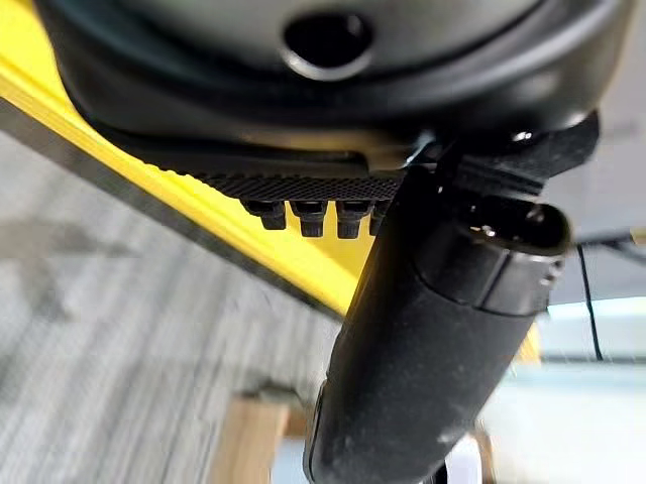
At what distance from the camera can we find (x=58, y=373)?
0.51 metres

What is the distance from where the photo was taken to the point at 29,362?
1.582 ft

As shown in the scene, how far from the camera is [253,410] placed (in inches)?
27.84

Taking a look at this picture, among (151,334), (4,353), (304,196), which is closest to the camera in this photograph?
(304,196)

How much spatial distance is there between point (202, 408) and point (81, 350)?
278 mm

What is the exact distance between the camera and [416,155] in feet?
0.20

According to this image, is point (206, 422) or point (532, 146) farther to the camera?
point (206, 422)

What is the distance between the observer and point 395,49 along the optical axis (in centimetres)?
4.5

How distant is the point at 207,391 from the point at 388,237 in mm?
782

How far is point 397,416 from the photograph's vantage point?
71 mm

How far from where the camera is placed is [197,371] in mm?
694

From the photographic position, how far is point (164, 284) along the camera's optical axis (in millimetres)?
663

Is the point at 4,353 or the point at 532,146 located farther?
the point at 4,353

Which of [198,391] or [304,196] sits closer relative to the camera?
[304,196]

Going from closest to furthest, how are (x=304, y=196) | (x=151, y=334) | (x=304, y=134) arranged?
(x=304, y=134), (x=304, y=196), (x=151, y=334)

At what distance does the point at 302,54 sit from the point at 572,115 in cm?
4.6

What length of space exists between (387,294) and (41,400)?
0.69m

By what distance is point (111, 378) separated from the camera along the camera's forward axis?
0.57 m

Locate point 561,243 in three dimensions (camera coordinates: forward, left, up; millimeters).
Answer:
(57, -42, 2)

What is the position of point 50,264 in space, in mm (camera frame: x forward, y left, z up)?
(518, 489, -20)

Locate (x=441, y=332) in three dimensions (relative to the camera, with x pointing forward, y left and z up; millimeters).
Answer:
(60, -21, -16)

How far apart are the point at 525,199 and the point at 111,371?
0.73 m

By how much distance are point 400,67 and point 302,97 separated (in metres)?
0.02
